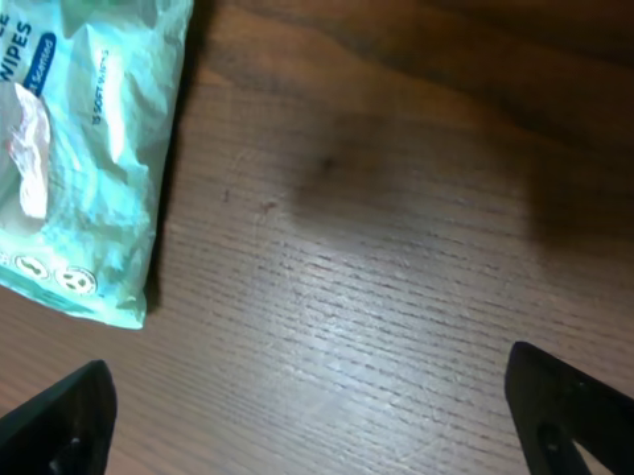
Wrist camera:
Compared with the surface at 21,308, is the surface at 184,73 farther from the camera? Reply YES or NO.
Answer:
NO
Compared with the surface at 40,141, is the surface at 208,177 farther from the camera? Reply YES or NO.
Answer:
YES
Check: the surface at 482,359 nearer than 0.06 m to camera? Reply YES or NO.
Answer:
NO
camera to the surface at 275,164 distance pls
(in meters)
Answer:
0.138 m
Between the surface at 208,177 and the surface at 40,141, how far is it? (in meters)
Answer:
0.051 m
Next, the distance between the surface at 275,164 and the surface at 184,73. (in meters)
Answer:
0.044 m
